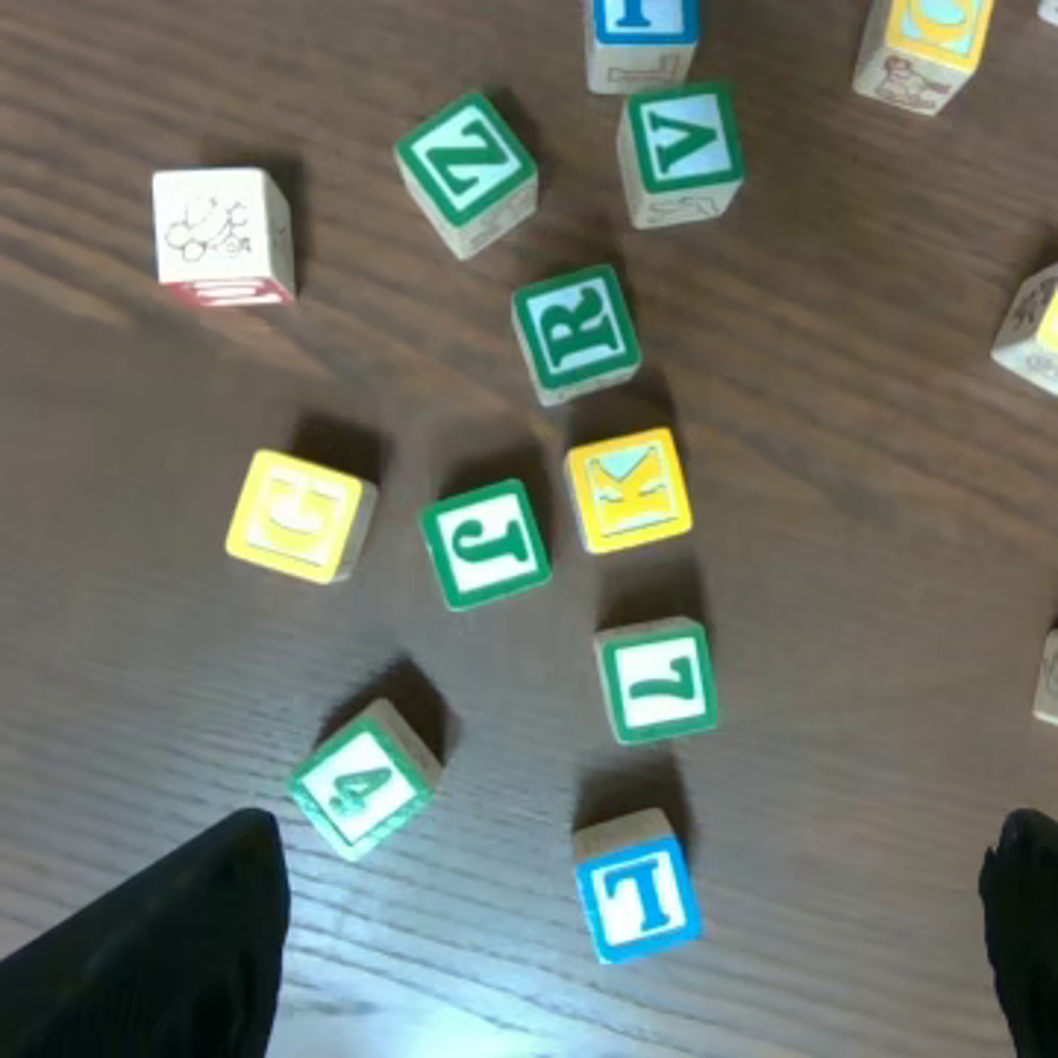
(1) What's the as-the-crow-flies distance from the blue-edged cube at pixel [633, 868] to the block at pixel [468, 174]? I need it in m. Answer in a sentence.
Solution: My estimate is 0.199 m.
(2) Set the gripper width for the blue-edged cube at pixel [633, 868]: how wide is it? I need it in m. Tell me briefly.
Solution: Approximately 0.030 m.
(3) The block at pixel [468, 174] — how wide is it in reality? I need it in m. Tell me briefly.
Solution: Roughly 0.033 m.
(4) Camera-to-blue-edged cube at pixel [633, 868] range? I need it in m. Tell me briefly.
Solution: About 0.267 m.
(5) Checking: how far is the block at pixel [468, 174] from my camera right now? I need it in m. Answer in a sentence.
Solution: The camera is 0.265 m from the block at pixel [468, 174].
